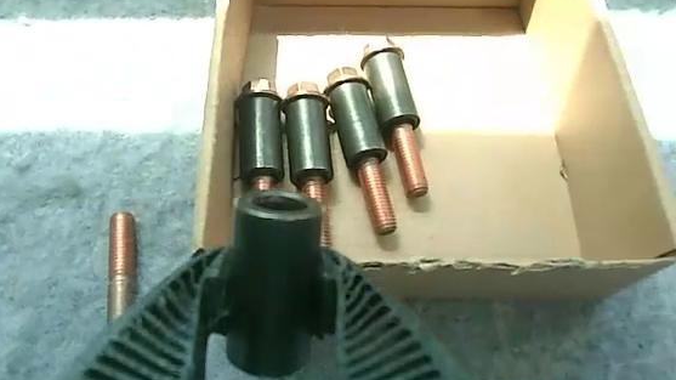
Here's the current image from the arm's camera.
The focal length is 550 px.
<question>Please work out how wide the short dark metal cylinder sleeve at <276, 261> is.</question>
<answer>Just about 2.0 centimeters.</answer>
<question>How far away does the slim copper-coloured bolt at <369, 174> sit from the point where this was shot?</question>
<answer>Maybe 22.2 centimeters.</answer>
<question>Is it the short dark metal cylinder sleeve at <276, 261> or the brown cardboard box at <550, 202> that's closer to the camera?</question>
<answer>The short dark metal cylinder sleeve is in front.</answer>
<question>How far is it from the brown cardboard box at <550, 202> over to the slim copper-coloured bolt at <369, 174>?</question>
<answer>Around 7.7 centimeters, point to point.</answer>
